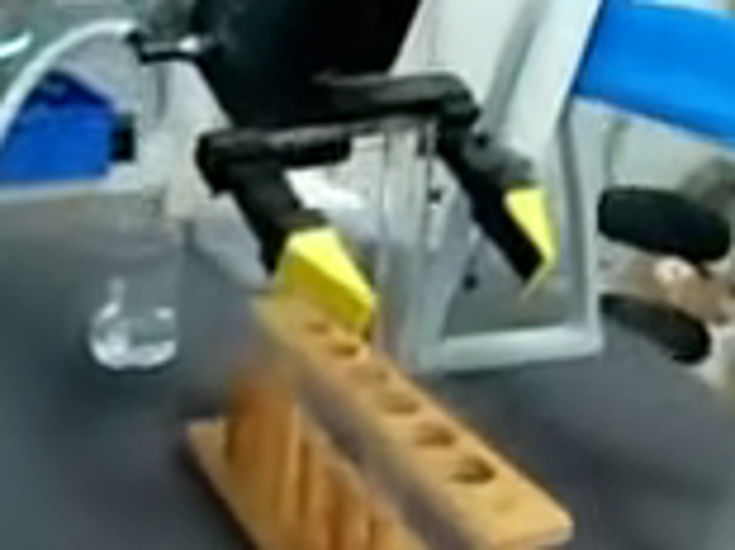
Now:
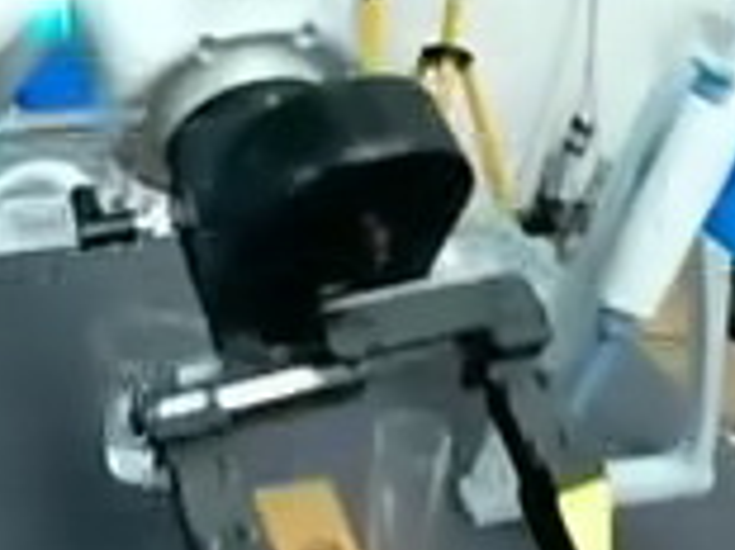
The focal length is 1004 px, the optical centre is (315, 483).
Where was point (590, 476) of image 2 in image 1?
[522, 189]
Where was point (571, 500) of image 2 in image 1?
[512, 201]
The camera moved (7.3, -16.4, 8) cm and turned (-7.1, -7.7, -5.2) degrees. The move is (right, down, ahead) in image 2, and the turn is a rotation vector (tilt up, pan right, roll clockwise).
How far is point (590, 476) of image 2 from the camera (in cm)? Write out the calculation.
Same point in image 1: (522, 189)
Lens distortion: too large to triangulate
Estimated depth ~ 30.2 cm
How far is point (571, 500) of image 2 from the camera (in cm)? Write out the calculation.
Same point in image 1: (512, 201)
Lens distortion: too large to triangulate
Estimated depth ~ 29.8 cm
